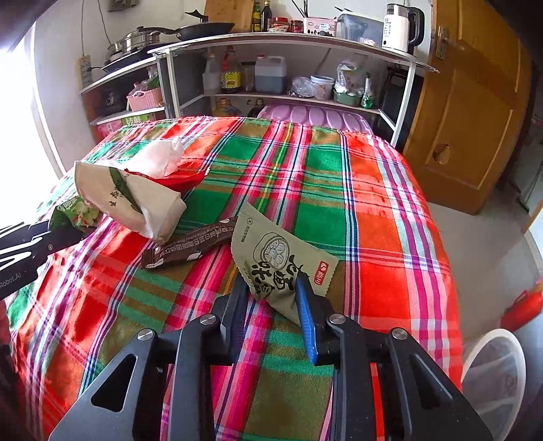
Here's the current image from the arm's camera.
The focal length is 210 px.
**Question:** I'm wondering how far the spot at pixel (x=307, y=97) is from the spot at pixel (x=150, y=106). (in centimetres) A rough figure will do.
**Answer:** Approximately 79 centimetres.

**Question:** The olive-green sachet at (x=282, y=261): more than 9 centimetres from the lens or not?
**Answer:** yes

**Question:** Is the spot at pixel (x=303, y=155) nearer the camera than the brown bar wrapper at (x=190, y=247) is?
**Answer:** no

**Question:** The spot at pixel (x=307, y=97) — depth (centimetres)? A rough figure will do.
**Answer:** Somewhere near 91 centimetres.

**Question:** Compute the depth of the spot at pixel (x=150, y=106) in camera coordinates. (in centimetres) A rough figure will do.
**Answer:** About 76 centimetres.

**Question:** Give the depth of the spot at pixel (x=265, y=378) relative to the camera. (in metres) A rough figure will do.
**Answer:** I'd estimate 0.09 metres.

